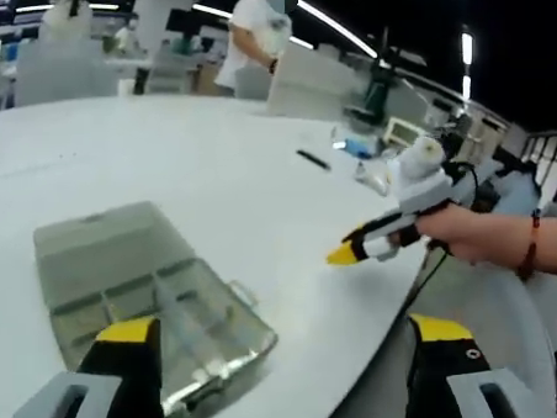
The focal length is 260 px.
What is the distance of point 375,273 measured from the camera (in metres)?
0.38

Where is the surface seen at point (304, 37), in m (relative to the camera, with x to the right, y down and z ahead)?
(0.503, -3.281, 4.248)

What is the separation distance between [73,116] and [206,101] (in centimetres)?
64.5

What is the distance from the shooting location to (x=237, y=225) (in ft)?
1.28

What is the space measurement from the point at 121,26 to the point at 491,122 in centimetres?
746.4

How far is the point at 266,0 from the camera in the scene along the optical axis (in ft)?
4.06

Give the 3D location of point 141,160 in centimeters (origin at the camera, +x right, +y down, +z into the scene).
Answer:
(-27.9, -9.7, 47.6)

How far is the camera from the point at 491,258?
9.10 inches

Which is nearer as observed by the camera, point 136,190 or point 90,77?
point 136,190

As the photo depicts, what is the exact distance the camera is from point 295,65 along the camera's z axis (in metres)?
1.06

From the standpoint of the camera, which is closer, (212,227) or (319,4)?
(212,227)

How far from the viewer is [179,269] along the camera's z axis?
237 millimetres

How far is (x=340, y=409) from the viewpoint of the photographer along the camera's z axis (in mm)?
194

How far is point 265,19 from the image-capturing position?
1.26m

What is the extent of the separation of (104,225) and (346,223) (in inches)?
16.05

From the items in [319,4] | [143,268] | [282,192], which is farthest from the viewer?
[319,4]

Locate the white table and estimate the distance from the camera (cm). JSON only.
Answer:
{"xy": [182, 174], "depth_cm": 47.5}

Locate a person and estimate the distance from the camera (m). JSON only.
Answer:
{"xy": [256, 38], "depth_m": 1.300}

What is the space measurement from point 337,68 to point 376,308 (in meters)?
1.35

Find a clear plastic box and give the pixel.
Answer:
(152, 310)
